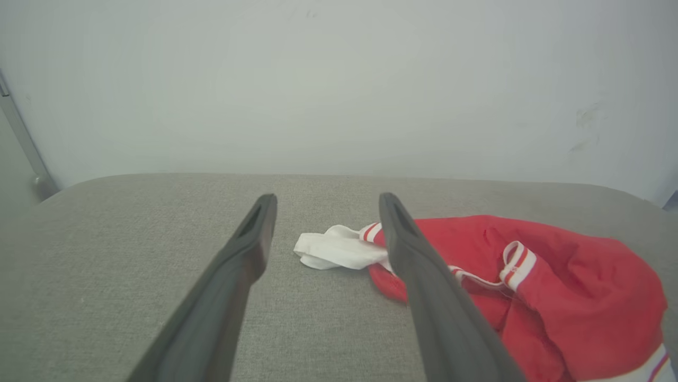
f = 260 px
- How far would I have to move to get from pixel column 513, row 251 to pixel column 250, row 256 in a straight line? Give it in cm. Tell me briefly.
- The distance separating pixel column 513, row 251 and pixel column 250, row 256 is roughly 22.7 cm.
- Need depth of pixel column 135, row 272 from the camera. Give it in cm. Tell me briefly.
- Pixel column 135, row 272 is at a depth of 24.2 cm.
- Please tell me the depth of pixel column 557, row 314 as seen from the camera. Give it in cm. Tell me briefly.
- Seen from the camera, pixel column 557, row 314 lies at a depth of 16.2 cm.
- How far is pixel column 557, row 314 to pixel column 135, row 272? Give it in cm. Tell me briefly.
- The distance of pixel column 557, row 314 from pixel column 135, row 272 is about 34.8 cm.
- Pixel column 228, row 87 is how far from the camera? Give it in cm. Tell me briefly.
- Pixel column 228, row 87 appears at a camera distance of 55.5 cm.
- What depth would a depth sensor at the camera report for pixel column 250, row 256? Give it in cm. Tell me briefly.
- From the viewpoint of this photo, pixel column 250, row 256 is 7.7 cm away.
